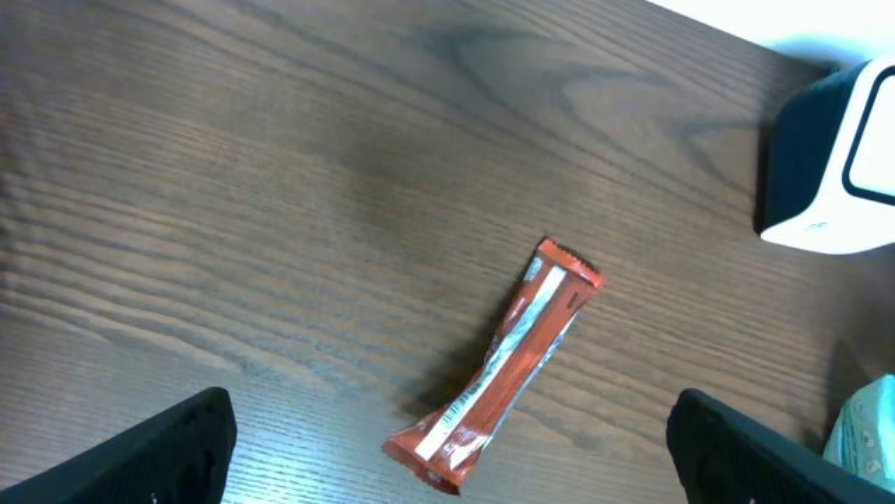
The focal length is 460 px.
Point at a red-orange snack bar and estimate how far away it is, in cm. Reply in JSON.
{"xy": [439, 447], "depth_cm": 25.7}
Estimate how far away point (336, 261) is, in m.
0.29
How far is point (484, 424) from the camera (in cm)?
26.7
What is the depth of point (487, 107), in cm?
32.9
